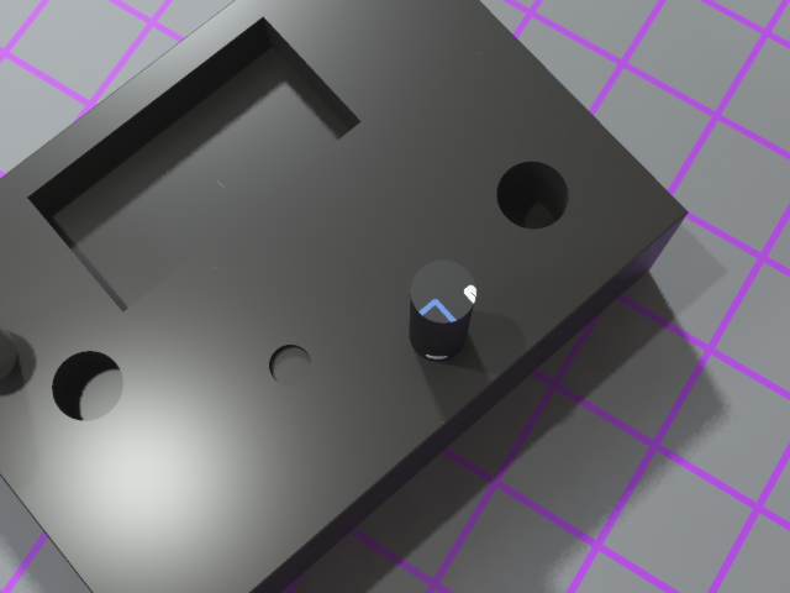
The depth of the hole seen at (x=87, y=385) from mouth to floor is 20mm.
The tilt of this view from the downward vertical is 16°.
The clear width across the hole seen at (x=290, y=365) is 12mm.
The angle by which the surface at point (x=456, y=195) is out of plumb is 90°.
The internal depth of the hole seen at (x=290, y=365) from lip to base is 3mm.
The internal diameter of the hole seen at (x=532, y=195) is 22mm.
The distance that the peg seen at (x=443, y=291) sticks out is 46mm.
